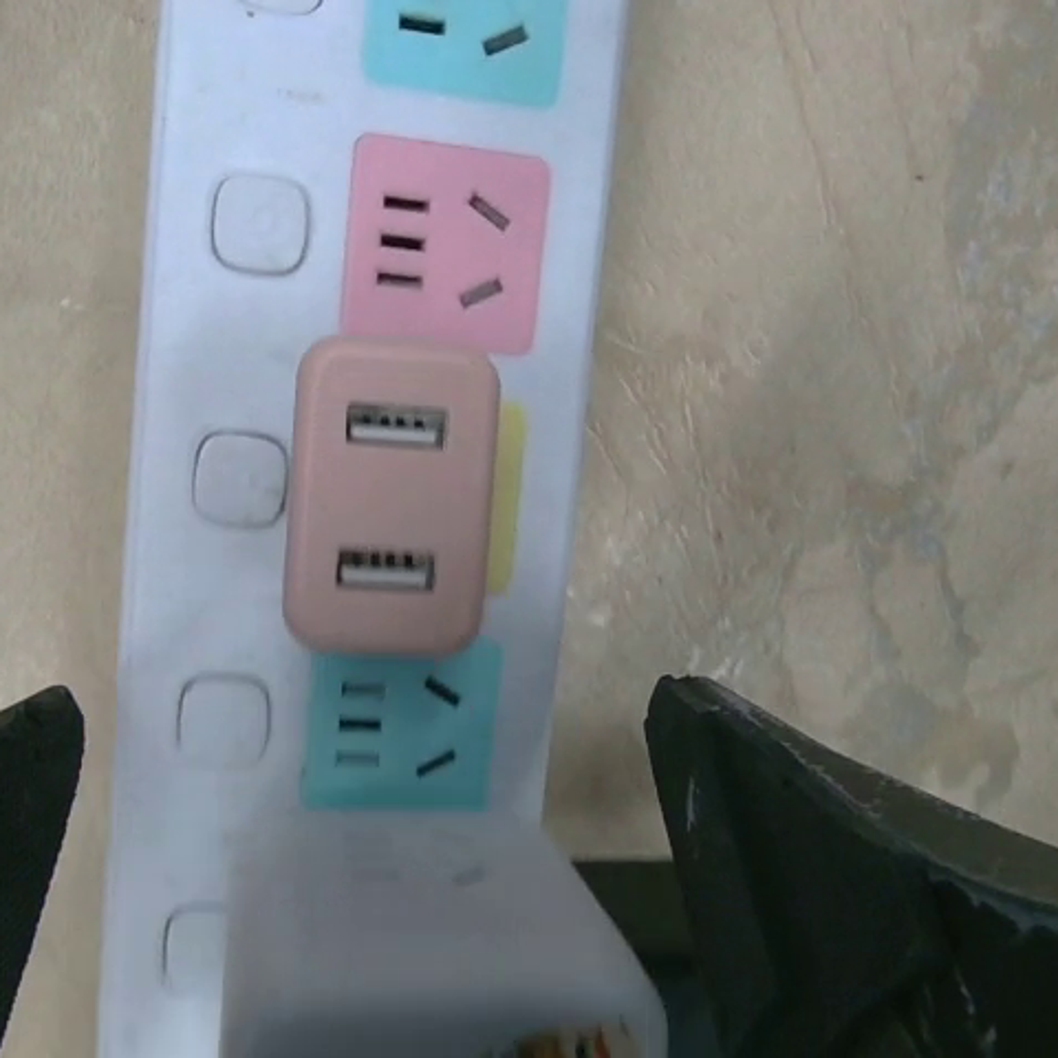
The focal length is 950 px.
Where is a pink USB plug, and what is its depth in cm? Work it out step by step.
Pixel: (400, 397)
Edges: (379, 653), (402, 343)
Span in the image = √((402 − 379)² + (653 − 343)²) = 311 px
Real span ≈ 3.9 cm
Depth = focal length × real span / span in the image = 950 × 3.9 / 311 = 11.9 cm
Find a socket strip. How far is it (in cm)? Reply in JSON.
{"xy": [270, 98], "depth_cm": 15.2}
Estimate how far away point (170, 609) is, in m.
0.159
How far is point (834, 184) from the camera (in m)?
0.202
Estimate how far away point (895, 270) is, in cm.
20.7
